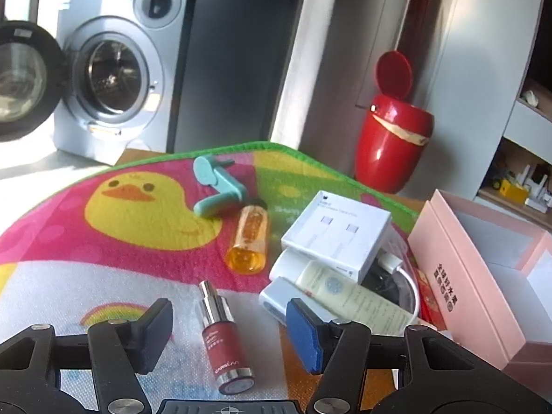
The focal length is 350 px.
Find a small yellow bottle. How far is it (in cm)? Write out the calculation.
Pixel: (246, 255)
Opposite edges: (236, 231), (267, 242)
Size in pixels = √((267 - 236)² + (242 - 231)²) = 33 px
Actual size ≈ 2.5 cm
Distance = focal length × actual size / size in pixels = 350 × 2.5 / 33 = 26.5 cm
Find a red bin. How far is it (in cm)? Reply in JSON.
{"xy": [396, 131], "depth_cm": 103.3}
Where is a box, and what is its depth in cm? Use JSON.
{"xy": [337, 230], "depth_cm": 26.3}
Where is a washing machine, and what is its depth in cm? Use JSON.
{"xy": [109, 74], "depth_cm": 131.0}
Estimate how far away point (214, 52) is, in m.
1.082
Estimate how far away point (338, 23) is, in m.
1.111
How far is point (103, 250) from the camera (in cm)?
24.7
